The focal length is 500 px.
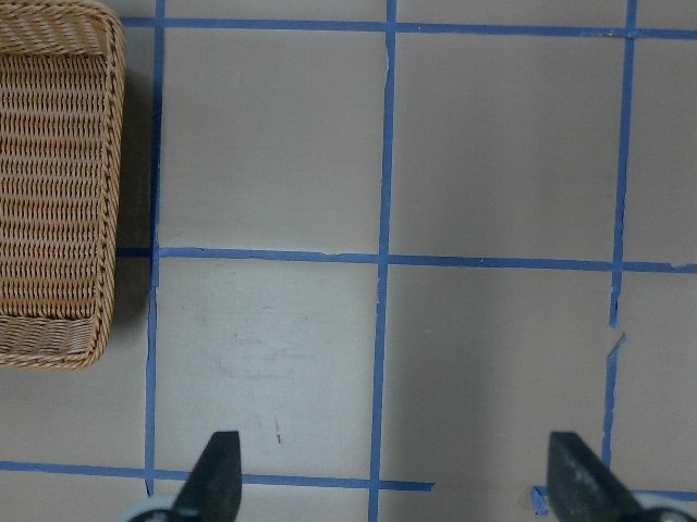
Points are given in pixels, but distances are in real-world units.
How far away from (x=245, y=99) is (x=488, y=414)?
414 millimetres

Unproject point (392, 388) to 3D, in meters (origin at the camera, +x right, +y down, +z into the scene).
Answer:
(0.043, 0.132, 0.529)

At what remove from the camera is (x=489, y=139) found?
0.52 m

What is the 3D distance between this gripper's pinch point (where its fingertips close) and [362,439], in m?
0.39

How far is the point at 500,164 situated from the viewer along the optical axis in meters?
0.52

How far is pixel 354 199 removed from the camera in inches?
20.58

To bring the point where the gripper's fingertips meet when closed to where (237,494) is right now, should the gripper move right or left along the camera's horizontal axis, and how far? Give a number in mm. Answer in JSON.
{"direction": "left", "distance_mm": 45}

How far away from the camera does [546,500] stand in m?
0.53

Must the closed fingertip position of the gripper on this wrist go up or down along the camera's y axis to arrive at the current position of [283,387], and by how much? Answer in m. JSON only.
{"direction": "down", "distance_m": 0.074}

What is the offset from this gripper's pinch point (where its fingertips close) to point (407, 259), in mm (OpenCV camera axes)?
(46, -61, 364)

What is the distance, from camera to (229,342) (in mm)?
531

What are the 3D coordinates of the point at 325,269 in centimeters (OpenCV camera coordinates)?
(-2.7, 0.6, 52.6)

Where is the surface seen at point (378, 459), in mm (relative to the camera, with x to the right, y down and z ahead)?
(28, 207, 532)

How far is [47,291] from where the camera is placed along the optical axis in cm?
52.6

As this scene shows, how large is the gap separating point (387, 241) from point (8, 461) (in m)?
0.47

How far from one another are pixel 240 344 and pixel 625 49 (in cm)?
49.8

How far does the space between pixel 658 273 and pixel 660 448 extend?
18.4cm

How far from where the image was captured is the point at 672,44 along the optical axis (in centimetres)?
50.8

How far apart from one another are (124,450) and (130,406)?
0.05m

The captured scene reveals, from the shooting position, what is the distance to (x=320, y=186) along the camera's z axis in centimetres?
52.3

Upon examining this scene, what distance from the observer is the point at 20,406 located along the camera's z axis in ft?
1.77

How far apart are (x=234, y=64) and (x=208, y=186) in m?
0.13
